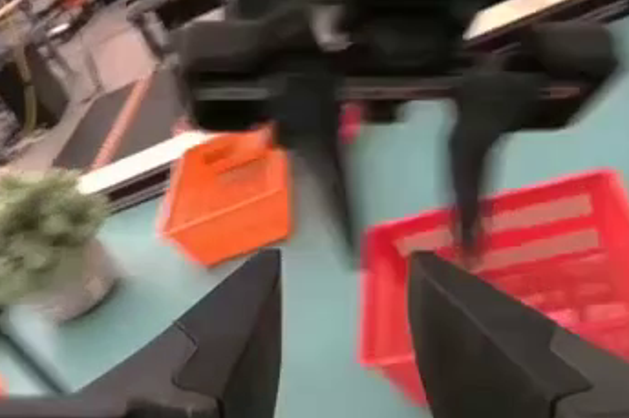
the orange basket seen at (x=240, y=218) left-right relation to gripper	Left.
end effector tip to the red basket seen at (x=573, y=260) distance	12.1 inches.
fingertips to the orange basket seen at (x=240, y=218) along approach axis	14.7 inches.
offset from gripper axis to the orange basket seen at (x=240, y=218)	2.2 inches to the left / 6.2 inches down.
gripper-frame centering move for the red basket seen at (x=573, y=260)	6.4 inches to the right / 4.8 inches down.
